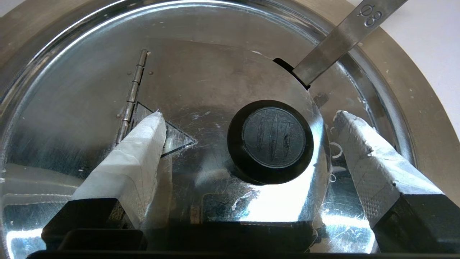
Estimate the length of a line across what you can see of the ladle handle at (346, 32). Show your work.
Actual size ≈ 1.5 cm
Edge pixels: (339, 24), (356, 43)
Size in pixels = √((356 − 339)² + (43 − 24)²) = 25 px
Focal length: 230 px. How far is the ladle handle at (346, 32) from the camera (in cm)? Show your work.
Depth = focal length × actual size ÷ size in pixels = 230 × 1.5 ÷ 25 = 13.8 cm
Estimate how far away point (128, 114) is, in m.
0.11
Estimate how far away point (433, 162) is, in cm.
13.8
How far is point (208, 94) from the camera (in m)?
0.11
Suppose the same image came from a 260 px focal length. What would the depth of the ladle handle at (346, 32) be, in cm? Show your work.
Depth = focal length × actual size ÷ size in pixels = 260 × 1.5 ÷ 25 = 15.6 cm
